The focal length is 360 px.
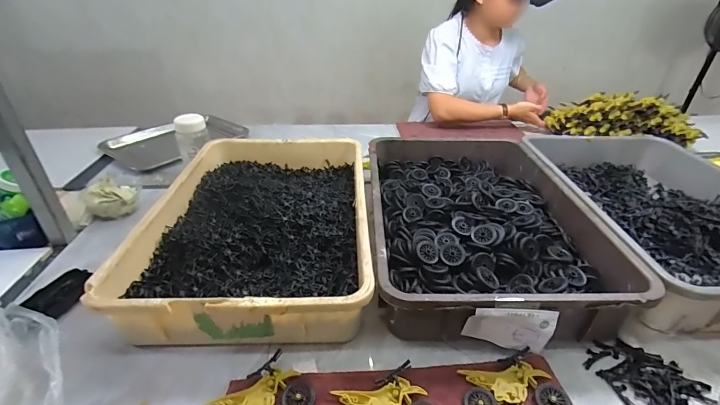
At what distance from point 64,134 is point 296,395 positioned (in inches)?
35.75

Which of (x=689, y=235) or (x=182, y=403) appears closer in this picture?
(x=182, y=403)

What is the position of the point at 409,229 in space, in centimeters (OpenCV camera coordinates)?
(8.6, 4.7, 62.7)

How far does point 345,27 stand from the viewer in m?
2.427

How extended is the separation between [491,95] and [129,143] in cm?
115.9

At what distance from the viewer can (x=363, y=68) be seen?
2.497 meters

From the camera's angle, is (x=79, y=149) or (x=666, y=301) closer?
(x=666, y=301)

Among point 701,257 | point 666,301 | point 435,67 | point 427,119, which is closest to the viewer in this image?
point 666,301

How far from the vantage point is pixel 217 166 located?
0.816 metres

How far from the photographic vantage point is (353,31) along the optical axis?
2.415 m

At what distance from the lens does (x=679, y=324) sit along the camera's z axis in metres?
0.500

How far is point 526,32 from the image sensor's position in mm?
2303

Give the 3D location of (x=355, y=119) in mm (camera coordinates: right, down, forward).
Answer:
(-32, -599, 2586)

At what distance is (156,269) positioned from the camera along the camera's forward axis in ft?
1.802

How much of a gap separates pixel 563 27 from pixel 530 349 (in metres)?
2.526

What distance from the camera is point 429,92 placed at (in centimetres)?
114.2

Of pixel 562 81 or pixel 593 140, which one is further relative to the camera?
pixel 562 81

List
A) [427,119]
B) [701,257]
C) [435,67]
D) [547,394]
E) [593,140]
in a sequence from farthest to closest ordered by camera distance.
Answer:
[427,119] > [435,67] > [593,140] > [701,257] > [547,394]

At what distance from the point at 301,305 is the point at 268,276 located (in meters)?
0.169

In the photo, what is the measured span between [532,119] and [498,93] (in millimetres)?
195

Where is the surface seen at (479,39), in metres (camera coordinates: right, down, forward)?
(0.387, -0.531, 1.165)

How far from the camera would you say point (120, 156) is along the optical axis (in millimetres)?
1028

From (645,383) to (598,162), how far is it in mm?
611
